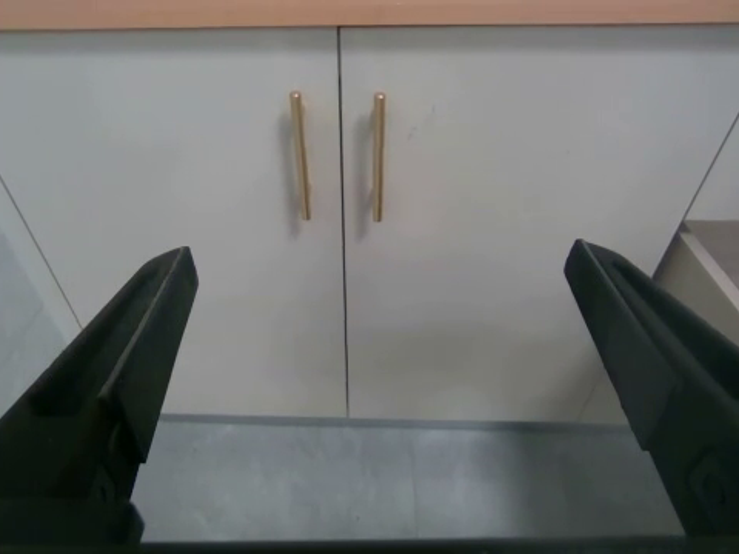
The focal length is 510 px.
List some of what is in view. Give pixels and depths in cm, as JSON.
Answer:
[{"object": "cupboard doors", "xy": [473, 200], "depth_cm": 53.8}]

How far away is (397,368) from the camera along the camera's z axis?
72.8cm

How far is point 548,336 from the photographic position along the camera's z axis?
2.274 ft

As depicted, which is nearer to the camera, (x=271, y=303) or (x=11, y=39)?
(x=11, y=39)

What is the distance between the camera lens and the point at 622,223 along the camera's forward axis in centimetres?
56.8

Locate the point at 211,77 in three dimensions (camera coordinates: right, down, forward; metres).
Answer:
(-0.141, -0.178, 0.438)

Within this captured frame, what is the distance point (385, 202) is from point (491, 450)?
21.71 inches

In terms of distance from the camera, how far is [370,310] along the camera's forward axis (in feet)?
2.114

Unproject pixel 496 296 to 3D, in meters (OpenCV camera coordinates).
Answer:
(0.161, 0.025, 0.637)

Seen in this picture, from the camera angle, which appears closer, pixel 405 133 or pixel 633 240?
pixel 405 133

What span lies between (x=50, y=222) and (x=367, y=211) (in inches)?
14.01

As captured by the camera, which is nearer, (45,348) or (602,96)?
(602,96)

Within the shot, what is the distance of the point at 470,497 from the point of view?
2.690 ft

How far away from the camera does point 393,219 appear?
550mm

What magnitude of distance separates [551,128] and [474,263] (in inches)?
7.02

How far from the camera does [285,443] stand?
861 millimetres

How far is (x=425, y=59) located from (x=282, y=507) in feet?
2.287

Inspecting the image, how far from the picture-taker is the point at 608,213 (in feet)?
1.823
